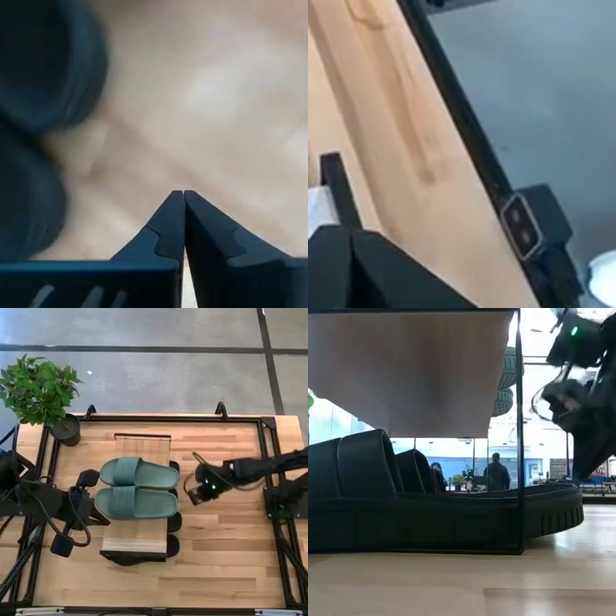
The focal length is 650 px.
(1) Of point (x=606, y=301) and point (x=518, y=262), is the latter farther from the camera?
Solution: No.
(2) Let me know the depth of point (x=592, y=276). Give it in centimetres.
Solution: 142.8
(3) please estimate depth for point (x=538, y=250)
Give it in centimetres.
Solution: 51.0
(4) Estimate the camera's range to point (x=405, y=302). Give it in centimetres.
Solution: 7.7
(5) What's the z-distance of point (x=586, y=150) from the camera (centimetres)?
Solution: 163.7
(6) Distance of point (x=558, y=276) from the lens (centimetres)?
Solution: 53.5
(7) In three-dimensional space, how far apart are point (x=586, y=150) and point (x=606, y=301) (centimetres)?
Solution: 37.3
